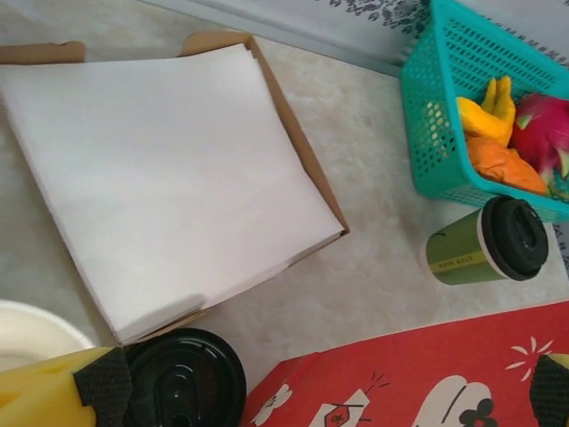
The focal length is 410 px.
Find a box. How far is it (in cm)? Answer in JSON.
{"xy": [207, 41], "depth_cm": 36.1}
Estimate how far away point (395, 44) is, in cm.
57.3
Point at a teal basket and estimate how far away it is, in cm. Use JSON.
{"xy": [463, 50], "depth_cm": 57.1}
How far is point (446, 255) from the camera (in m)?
0.448
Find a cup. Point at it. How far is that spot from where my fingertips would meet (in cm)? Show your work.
Where the fingertips would meet: pixel (330, 371), depth ≈ 9.4 cm
Cup: pixel (497, 241), depth ≈ 39.1 cm
Forward = object depth - fingertip depth = 39.1 - 9.4 = 29.7 cm
Right of the fingertips ≈ 16.2 cm
Down from the fingertips ≈ -1.5 cm
Total distance = sqrt(forward^2 + right^2 + down^2) = sqrt(29.7^2 + 16.2^2 + (-1.5)^2) = 33.9 cm
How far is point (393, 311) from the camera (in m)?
0.442
